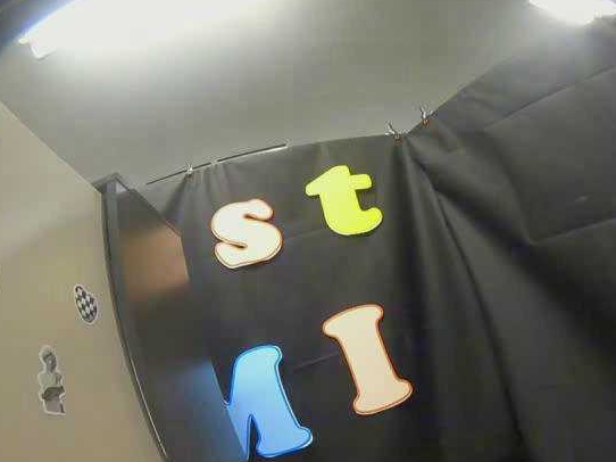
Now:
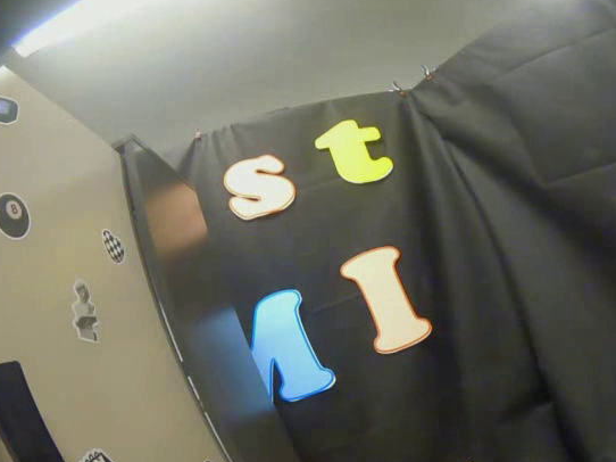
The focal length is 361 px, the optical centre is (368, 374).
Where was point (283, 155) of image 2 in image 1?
[272, 200]
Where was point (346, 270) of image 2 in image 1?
[328, 327]
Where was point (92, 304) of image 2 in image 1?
[59, 372]
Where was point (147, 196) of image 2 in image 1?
[126, 242]
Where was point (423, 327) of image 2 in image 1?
[403, 388]
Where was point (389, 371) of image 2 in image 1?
[367, 430]
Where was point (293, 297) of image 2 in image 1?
[273, 353]
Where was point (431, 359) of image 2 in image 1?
[410, 418]
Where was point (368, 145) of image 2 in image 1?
[359, 193]
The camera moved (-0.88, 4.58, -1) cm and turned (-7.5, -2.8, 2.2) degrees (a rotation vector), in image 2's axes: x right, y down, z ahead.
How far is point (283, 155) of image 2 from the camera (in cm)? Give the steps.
Same point in image 1: (272, 200)
Lens distortion: too large to triangulate
Depth by eye ≈ 83.5 cm
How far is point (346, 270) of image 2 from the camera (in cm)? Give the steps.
Same point in image 1: (328, 327)
Lens distortion: too large to triangulate
Depth by eye ≈ 87.7 cm
